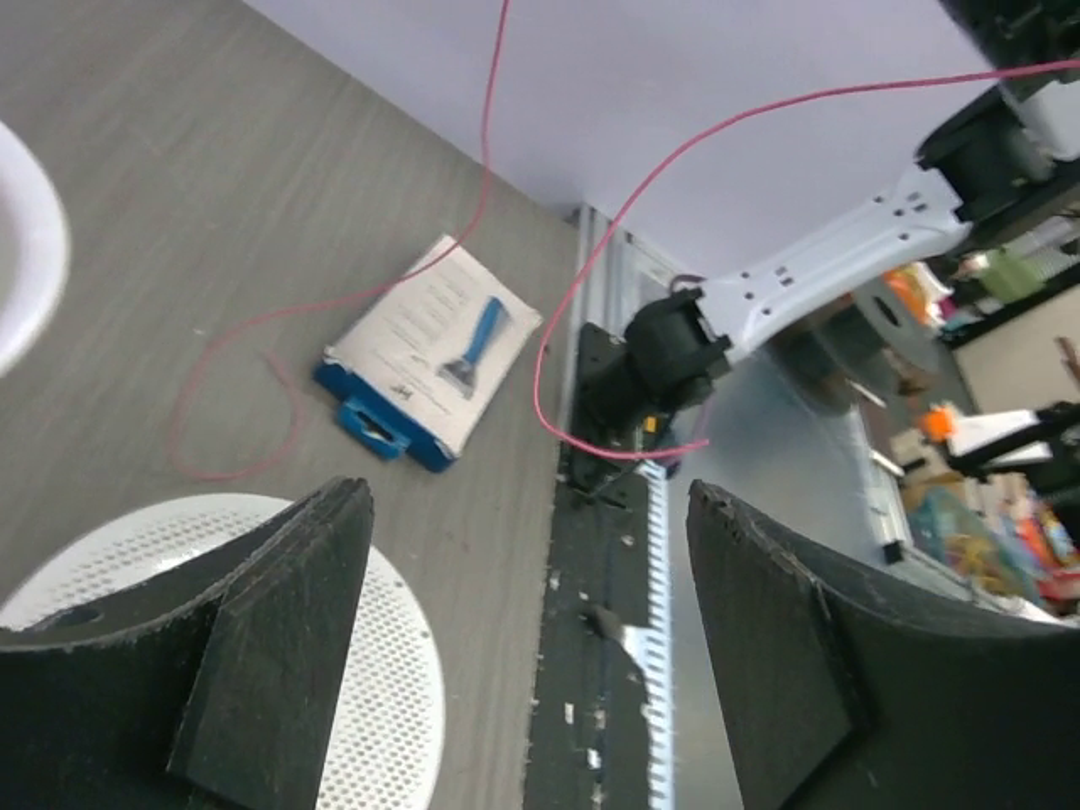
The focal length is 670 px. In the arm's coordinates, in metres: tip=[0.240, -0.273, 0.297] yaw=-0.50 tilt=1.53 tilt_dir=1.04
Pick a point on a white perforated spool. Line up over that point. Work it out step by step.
White perforated spool: at (383, 755)
Where the gripper would land: (229, 720)
Offset right in the picture ≈ 0.060 m
Offset up in the picture ≈ -0.020 m
Picture right, in the arm's axes = (cos(yaw), sin(yaw)) = (cos(-0.50), sin(-0.50)) = (0.878, -0.479)
Picture up, in the arm's axes = (-sin(yaw), cos(yaw)) = (0.479, 0.878)
Move = offset right × picture right + offset up × picture up = 0.060 × (0.878, -0.479) + (-0.020) × (0.479, 0.878) = (0.043, -0.046) m
New position = tip + move = (0.240, -0.273) + (0.043, -0.046) = (0.283, -0.319) m
Length of the move = √(0.043² + (-0.046)²) = 0.063 m
Lined up to begin with (within 0.02 m)? 0.063 ≥ 0.02, so no
